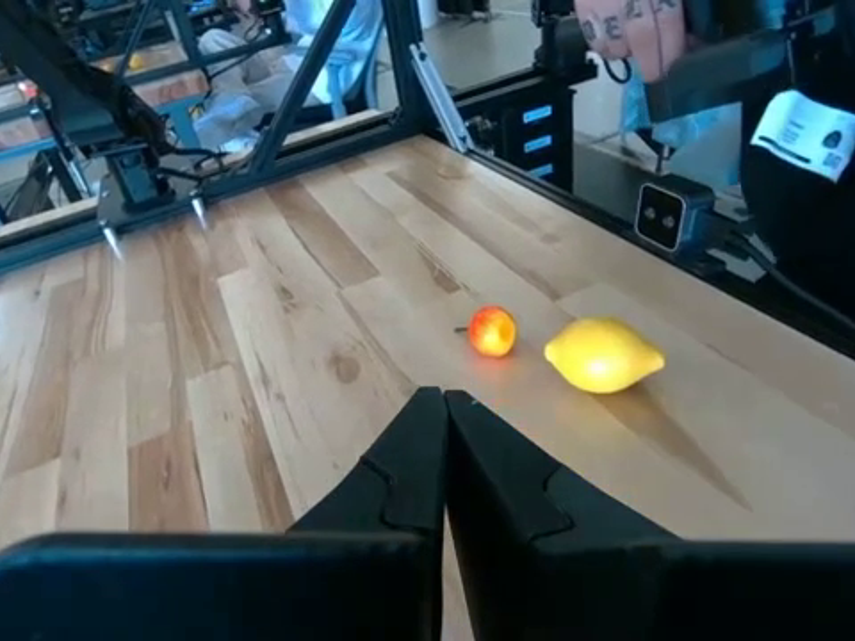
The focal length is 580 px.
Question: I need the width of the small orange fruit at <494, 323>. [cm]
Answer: approx. 3.0 cm

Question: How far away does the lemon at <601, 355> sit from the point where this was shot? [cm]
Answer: approx. 32.0 cm

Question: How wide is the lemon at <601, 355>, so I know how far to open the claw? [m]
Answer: approx. 0.046 m

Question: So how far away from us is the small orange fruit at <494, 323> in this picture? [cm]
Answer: approx. 37.4 cm

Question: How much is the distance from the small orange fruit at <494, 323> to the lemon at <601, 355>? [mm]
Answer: approx. 75 mm

